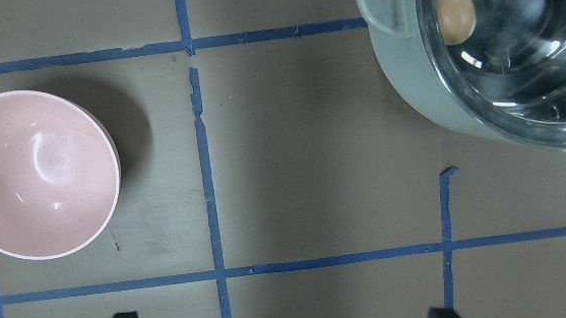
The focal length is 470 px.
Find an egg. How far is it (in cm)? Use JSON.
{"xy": [454, 4], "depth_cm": 37.1}
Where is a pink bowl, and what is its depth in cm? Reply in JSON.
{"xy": [32, 173], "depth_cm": 45.7}
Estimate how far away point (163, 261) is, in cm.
49.1
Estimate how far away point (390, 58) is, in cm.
39.1
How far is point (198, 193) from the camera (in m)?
0.48
